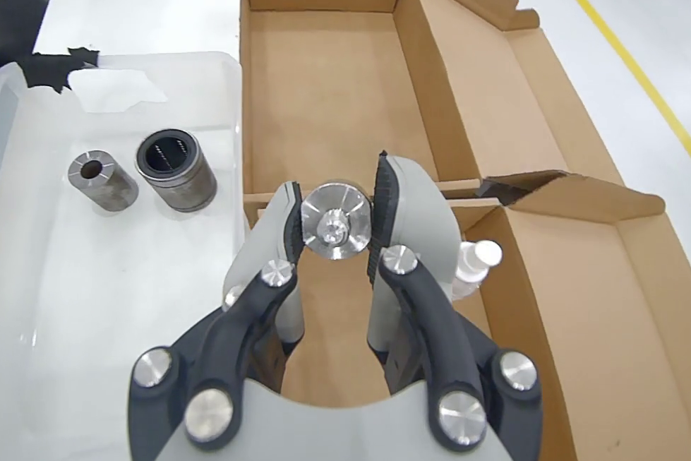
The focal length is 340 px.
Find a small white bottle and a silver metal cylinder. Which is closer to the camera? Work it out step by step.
Small white bottle: at (476, 258), depth ≈ 19.8 cm
Silver metal cylinder: at (94, 173), depth ≈ 29.4 cm
Comparison: 19.8 < 29.4
Closer: small white bottle
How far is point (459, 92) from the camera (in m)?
0.354
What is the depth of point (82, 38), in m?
0.408
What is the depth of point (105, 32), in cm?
41.7
